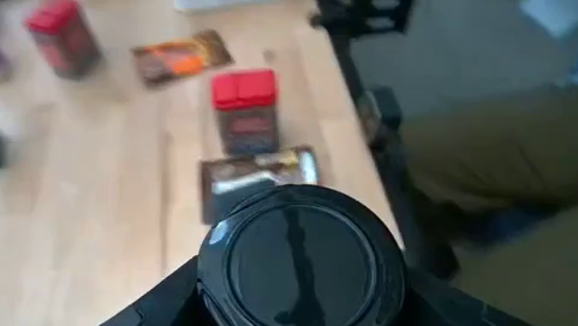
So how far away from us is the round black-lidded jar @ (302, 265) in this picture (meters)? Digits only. 0.08
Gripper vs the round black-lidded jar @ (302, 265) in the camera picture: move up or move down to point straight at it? up
